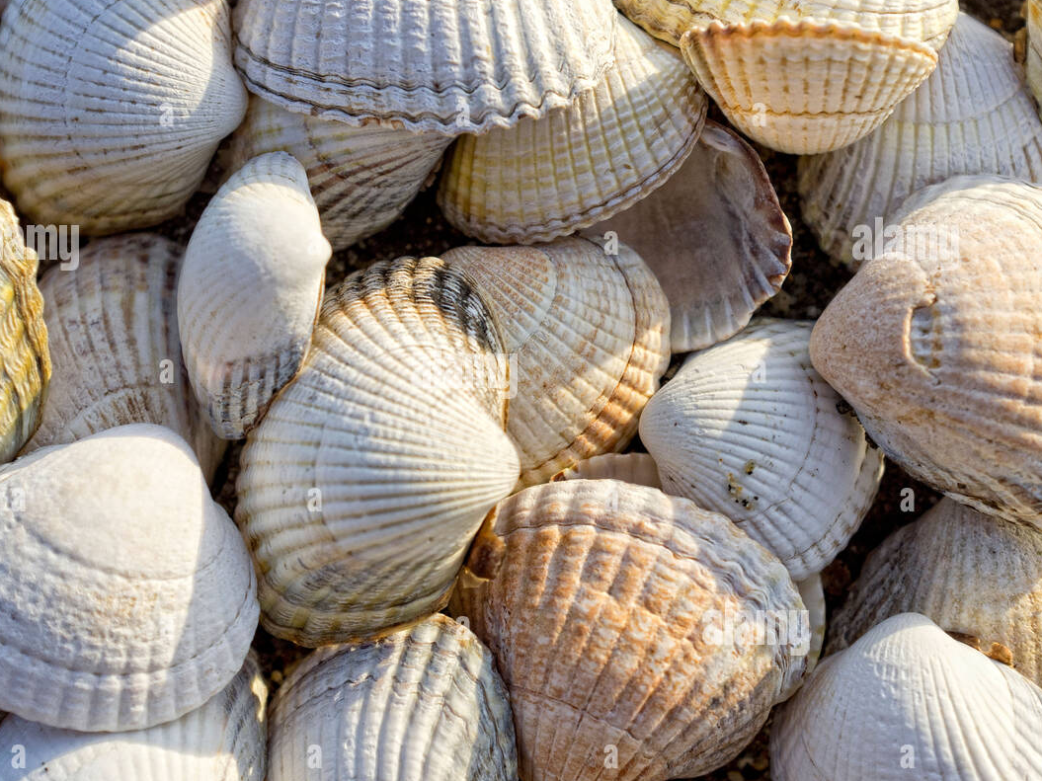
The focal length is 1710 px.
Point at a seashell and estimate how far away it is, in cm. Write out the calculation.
Location: (379, 455)
Edge pixels: (313, 646), (441, 261)
Span in pixels = √((441 - 313)² + (646 - 261)²) = 406 px
Physical span ≈ 3.7 cm
Distance = focal length · physical span / span in pixels = 1710 · 3.7 / 406 = 15.6 cm
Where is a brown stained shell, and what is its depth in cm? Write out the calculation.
Location: (627, 634)
Edge pixels: (481, 533), (761, 726)
Span in pixels = √((761 - 481)² + (726 - 533)²) = 340 px
Physical span ≈ 3.2 cm
Distance = focal length · physical span / span in pixels = 1710 · 3.2 / 340 = 16.1 cm
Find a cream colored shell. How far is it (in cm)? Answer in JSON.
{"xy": [86, 585], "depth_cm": 14.9}
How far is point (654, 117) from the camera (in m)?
0.17
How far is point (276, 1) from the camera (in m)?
0.16
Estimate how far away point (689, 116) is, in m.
0.17
